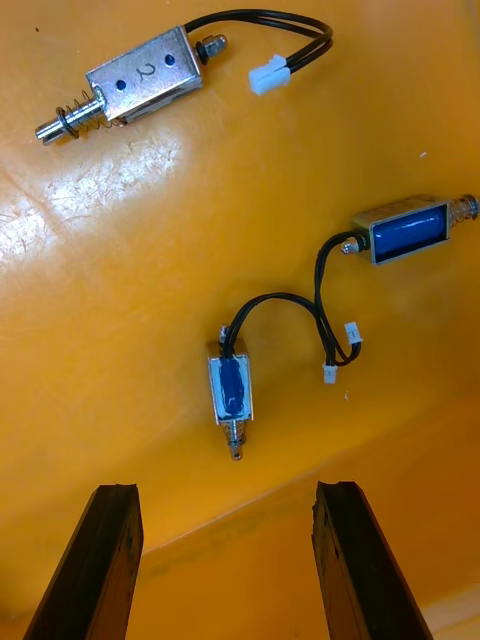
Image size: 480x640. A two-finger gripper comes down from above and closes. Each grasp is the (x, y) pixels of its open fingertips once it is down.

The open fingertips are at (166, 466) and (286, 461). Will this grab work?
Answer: No

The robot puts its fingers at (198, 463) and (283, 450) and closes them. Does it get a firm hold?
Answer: No

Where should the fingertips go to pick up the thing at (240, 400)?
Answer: [[186, 402], [277, 389]]

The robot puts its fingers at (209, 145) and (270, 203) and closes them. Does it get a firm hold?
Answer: No

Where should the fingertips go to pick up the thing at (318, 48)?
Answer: [[252, 30], [302, 122]]

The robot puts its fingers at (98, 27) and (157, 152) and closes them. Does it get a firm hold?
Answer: Yes

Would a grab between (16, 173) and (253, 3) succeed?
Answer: No

